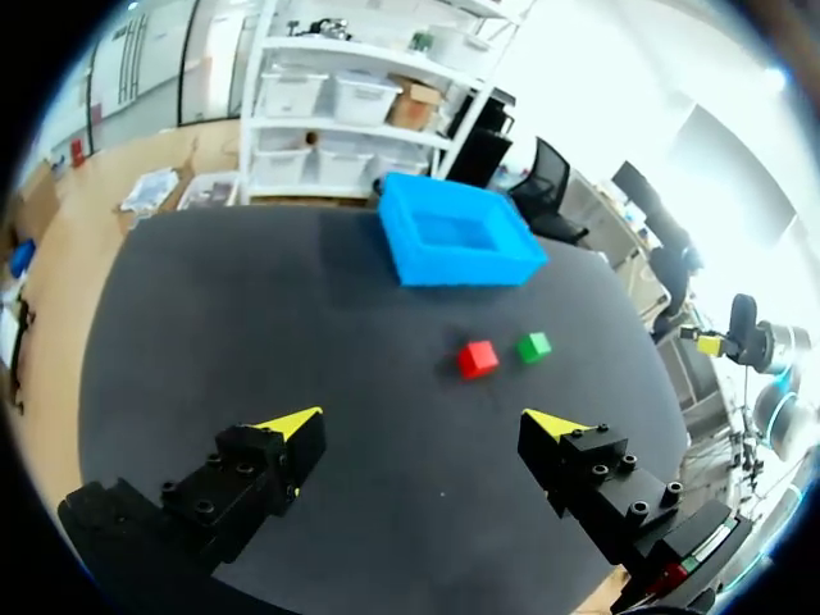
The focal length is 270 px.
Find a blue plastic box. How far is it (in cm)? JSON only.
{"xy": [454, 233], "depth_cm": 44.4}
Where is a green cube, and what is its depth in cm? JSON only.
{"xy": [533, 346], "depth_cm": 33.0}
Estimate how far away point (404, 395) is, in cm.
25.6
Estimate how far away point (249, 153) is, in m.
0.954
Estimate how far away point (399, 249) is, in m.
0.336
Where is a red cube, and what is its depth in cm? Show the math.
Position in the image: (477, 359)
Edges: (460, 366), (494, 351)
Size in pixels = √((494 - 460)² + (366 - 351)²) = 37 px
Actual size ≈ 4.1 cm
Distance from the camera = focal length × actual size / size in pixels = 270 × 4.1 / 37 = 29.9 cm
